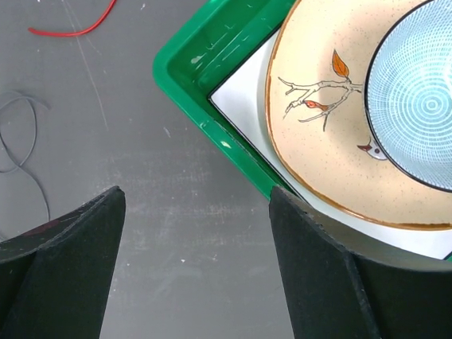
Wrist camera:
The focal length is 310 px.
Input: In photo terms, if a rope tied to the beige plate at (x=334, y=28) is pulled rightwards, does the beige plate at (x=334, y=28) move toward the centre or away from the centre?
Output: Away from the centre.
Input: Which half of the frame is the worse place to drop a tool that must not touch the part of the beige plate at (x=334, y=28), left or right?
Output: Right.
